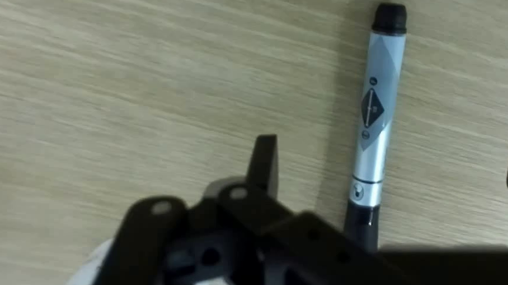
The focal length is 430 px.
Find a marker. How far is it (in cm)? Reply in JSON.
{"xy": [390, 24], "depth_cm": 18.6}
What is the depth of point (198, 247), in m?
0.111
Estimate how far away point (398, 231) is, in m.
0.238
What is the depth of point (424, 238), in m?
0.241
